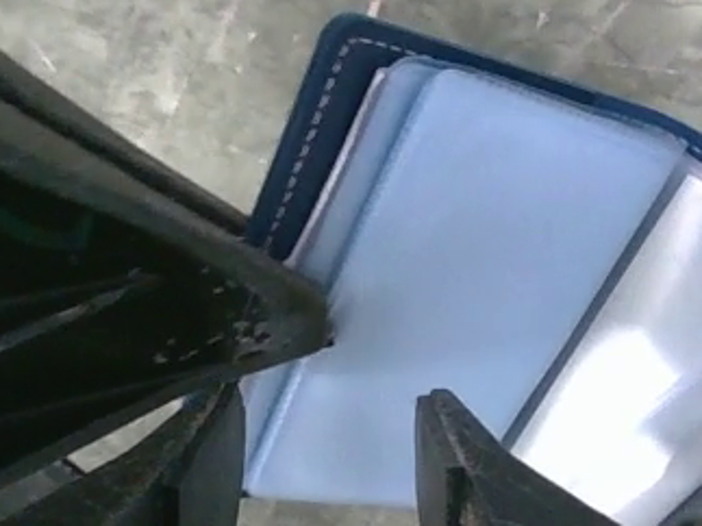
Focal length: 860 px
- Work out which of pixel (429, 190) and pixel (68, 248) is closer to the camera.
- Pixel (68, 248).
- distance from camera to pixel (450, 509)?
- 0.094 m.
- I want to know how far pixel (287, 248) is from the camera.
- 0.146 m.
